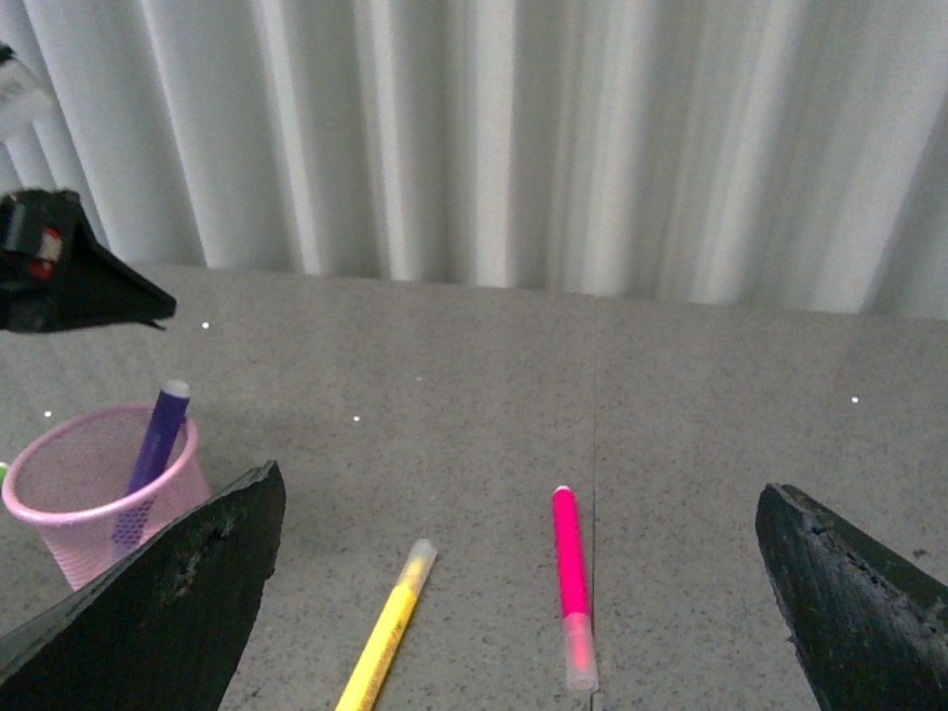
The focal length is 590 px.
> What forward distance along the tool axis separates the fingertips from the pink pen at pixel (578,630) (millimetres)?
124 millimetres forward.
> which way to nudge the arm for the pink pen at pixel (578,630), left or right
The pink pen at pixel (578,630)? right.
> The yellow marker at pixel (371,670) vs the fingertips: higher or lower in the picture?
The yellow marker at pixel (371,670) is lower in the picture.
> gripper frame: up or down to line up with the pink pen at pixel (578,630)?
For pointing at the pink pen at pixel (578,630), the required vertical shift in the end effector's frame is down.
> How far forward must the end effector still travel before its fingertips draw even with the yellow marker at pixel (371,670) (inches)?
I'd say 3.9 inches.
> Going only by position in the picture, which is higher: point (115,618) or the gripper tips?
In the picture, the gripper tips appear higher than point (115,618).
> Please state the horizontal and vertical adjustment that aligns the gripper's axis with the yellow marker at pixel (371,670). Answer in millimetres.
In the gripper's own frame, pointing the fingers straight at the yellow marker at pixel (371,670) calls for a shift of 59 millimetres to the left and 207 millimetres down.
